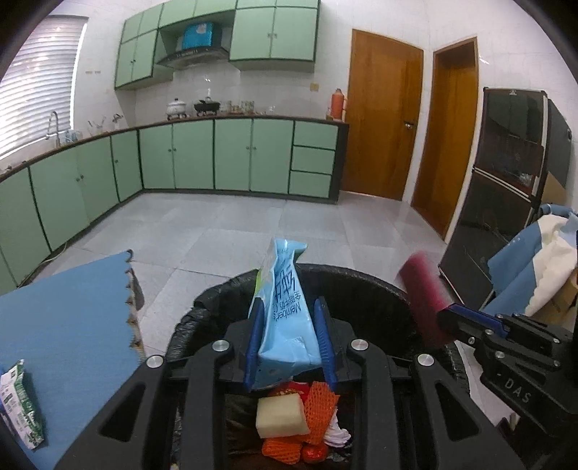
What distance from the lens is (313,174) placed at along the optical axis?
1887mm

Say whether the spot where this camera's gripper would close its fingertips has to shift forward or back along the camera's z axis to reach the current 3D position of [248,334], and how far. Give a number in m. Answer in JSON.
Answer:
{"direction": "back", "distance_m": 0.045}

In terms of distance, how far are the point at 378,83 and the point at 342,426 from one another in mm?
2713

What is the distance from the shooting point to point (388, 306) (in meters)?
0.291

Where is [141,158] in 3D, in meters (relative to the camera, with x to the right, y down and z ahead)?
(-1.600, -0.937, 1.861)

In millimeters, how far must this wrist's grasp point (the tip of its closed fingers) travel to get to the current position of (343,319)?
232

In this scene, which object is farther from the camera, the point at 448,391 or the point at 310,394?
the point at 310,394

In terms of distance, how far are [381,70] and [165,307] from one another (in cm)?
281.3

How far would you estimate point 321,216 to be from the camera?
1.783 metres

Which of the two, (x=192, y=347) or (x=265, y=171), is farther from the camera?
(x=265, y=171)

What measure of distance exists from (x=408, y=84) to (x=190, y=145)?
2.446m

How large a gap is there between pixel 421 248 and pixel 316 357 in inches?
67.15

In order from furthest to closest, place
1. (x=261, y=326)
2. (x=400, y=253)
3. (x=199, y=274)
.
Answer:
1. (x=400, y=253)
2. (x=199, y=274)
3. (x=261, y=326)

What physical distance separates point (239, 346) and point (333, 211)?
1.899 metres

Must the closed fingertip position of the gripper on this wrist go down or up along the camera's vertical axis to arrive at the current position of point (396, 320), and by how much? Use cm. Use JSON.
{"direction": "down", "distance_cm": 7.4}

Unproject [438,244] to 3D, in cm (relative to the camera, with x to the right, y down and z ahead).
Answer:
(126.1, -1.4, 157.7)

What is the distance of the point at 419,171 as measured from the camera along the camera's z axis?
83.52 inches

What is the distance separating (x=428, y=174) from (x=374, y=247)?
1.501m

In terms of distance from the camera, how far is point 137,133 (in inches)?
66.81

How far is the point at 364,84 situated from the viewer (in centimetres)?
181.2

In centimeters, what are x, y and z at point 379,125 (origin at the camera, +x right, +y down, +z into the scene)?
(99.7, -132.1, 204.1)

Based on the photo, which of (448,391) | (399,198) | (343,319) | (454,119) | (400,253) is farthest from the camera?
(399,198)

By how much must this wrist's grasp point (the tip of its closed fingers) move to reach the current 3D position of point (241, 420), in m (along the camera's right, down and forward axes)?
(-0.075, 0.237, 0.129)

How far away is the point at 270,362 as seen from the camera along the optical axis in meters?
0.084

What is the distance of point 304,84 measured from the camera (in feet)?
6.161

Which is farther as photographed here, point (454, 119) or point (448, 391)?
point (454, 119)

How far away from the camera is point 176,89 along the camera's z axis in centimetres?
188.3
